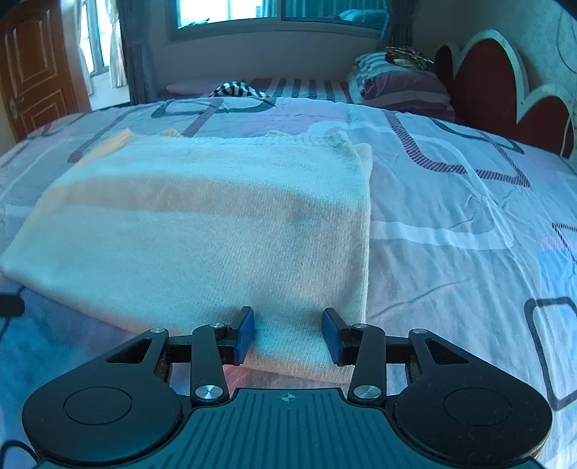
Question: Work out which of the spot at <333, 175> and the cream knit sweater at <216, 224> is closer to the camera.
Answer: the cream knit sweater at <216, 224>

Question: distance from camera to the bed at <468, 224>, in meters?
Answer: about 0.232 meters

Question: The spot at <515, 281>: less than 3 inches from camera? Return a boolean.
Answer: false

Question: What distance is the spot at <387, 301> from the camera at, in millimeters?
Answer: about 173 millimeters

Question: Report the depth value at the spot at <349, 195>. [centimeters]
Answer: about 21.2 centimeters

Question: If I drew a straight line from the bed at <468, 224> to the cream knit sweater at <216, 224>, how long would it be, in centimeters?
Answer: about 24.4 centimeters

